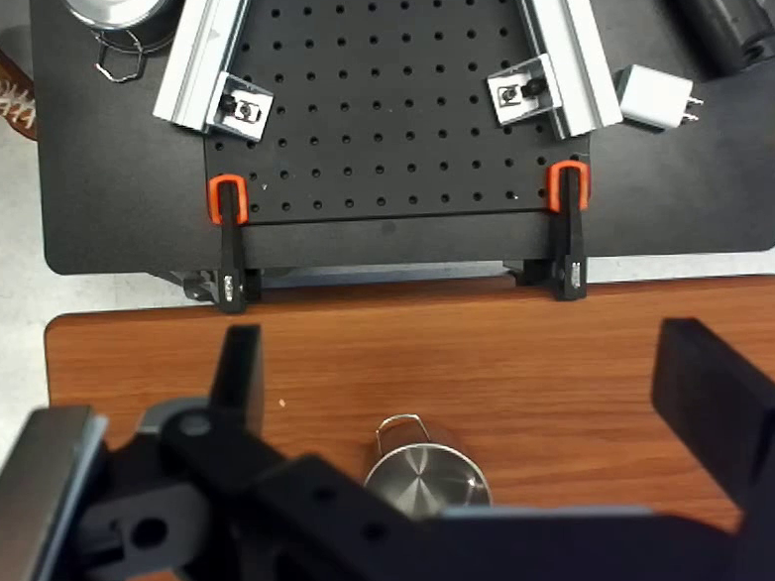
The width across the white charger works out to 0.055 meters.
The 3D distance between the white charger at column 658, row 95 and the pot at column 426, row 476 comes to 0.347 meters.
